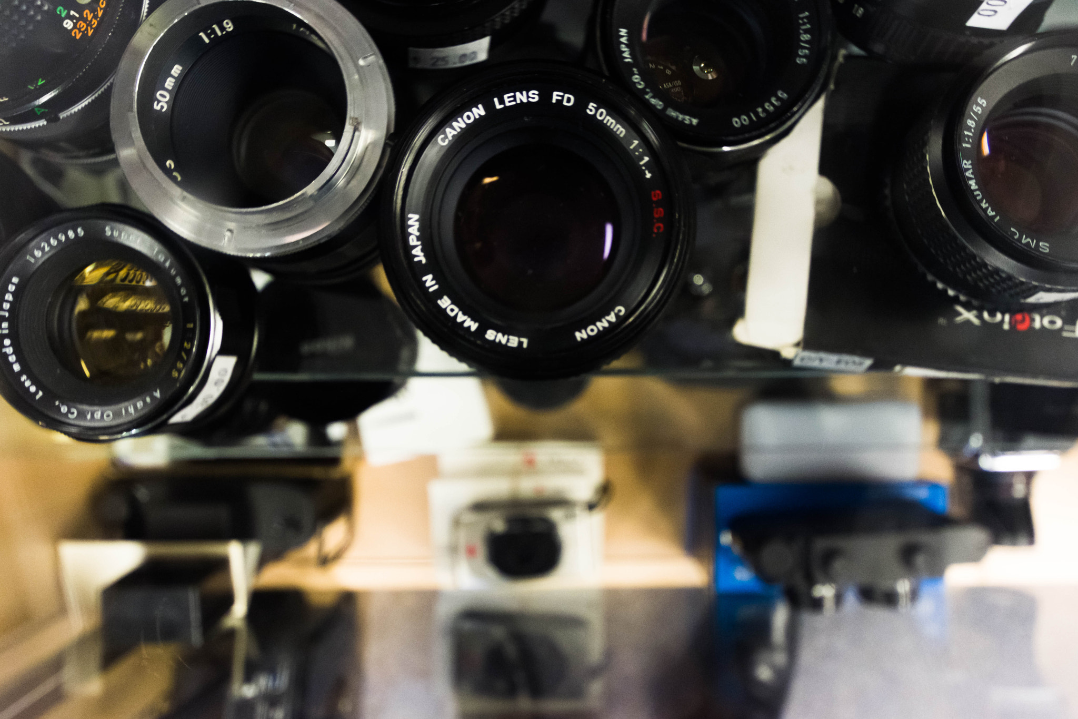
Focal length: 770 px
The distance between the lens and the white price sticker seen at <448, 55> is 6.7 inches.
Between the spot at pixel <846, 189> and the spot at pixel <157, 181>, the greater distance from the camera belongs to the spot at pixel <846, 189>.
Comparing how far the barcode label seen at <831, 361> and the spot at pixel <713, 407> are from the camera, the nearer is the barcode label seen at <831, 361>.
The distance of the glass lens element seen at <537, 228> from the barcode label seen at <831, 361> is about 3.2 inches.
